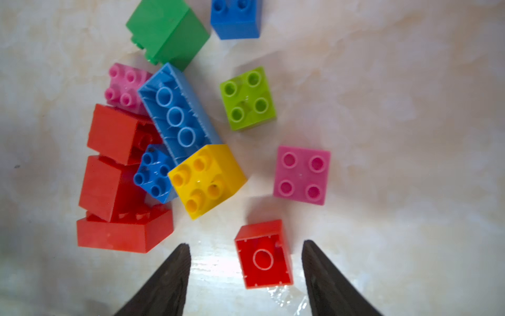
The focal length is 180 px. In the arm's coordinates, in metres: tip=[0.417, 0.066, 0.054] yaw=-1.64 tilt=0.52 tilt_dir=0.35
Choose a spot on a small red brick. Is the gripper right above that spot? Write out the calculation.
Small red brick: at (263, 256)
Where the gripper would land: (254, 234)
Offset right in the image: about 0.006 m
Offset up in the image: about -0.014 m
Image right, in the arm's axes = (cos(yaw), sin(yaw)) = (cos(-1.64), sin(-1.64)) = (-0.069, -0.998)
Image up, in the arm's axes = (-sin(yaw), cos(yaw)) = (0.998, -0.069)
Move = offset right * image right + offset up * image up = 0.006 * (-0.069, -0.998) + (-0.014) * (0.998, -0.069) = (-0.014, -0.005) m
New position = tip + move = (0.417, 0.066) + (-0.014, -0.005) = (0.403, 0.061) m
Distance to move = sqrt((-0.014)^2 + (-0.005)^2) = 0.015 m
Lined up (within 0.02 m)? 0.015 < 0.02, so yes
